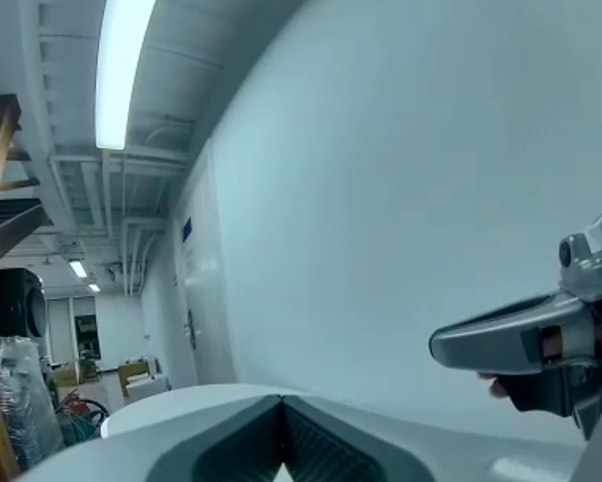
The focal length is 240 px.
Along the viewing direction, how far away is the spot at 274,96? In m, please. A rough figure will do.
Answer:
About 0.85 m
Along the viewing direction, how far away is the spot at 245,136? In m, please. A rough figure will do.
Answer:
About 1.02 m
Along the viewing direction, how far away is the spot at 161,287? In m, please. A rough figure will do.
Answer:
About 2.60 m
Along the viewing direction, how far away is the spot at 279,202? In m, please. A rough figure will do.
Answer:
About 0.82 m
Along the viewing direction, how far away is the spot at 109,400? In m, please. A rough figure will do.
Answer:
About 2.70 m
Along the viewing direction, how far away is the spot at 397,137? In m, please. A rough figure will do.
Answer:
About 0.50 m
